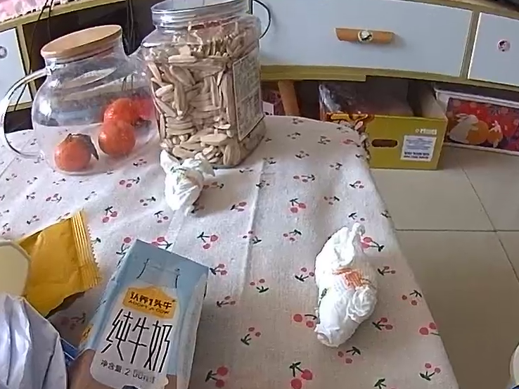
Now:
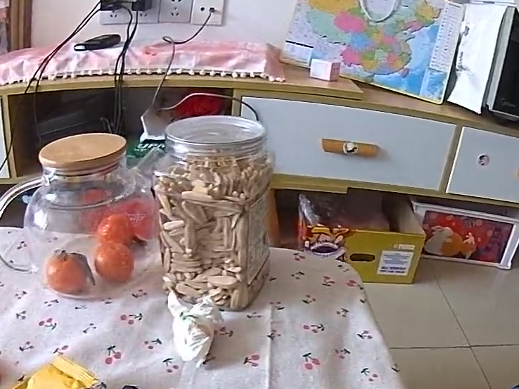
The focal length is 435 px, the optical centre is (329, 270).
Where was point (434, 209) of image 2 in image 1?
[458, 96]
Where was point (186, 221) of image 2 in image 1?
[174, 85]
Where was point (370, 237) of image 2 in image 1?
[391, 122]
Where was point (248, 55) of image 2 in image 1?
out of view
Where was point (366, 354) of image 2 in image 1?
[356, 201]
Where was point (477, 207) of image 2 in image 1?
[501, 95]
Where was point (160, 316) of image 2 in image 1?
[156, 177]
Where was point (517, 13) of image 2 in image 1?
out of view
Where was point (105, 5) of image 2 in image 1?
out of view
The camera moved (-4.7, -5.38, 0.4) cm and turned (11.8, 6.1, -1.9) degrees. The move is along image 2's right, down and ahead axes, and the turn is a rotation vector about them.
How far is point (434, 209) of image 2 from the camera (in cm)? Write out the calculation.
Same point in image 1: (458, 96)
Lens distortion: too large to triangulate
Depth: about 106.3 cm
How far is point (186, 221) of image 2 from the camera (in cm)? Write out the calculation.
Same point in image 1: (174, 85)
Lens distortion: too large to triangulate
Depth: about 33.2 cm
